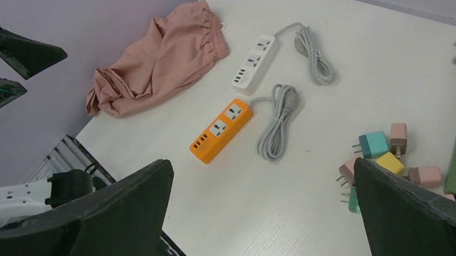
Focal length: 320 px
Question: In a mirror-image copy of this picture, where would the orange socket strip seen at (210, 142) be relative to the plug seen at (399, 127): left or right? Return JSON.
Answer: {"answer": "right"}

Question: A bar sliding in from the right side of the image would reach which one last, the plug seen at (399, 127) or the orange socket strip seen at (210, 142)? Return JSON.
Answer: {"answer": "the orange socket strip"}

